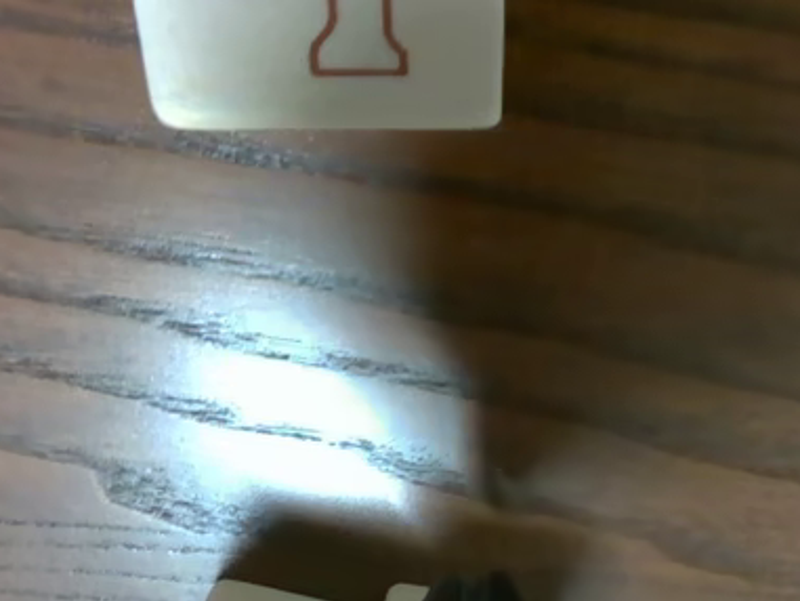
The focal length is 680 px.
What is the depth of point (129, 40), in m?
0.082
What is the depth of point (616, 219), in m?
0.091
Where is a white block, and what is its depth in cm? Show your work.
Position in the image: (261, 64)
Opposite edges: (145, 65), (500, 65)
Span in pixels = 500 - 145 = 355 px
True span ≈ 3.0 cm
Distance = focal length * true span / span in pixels = 680 * 3.0 / 355 = 5.7 cm
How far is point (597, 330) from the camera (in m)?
0.098
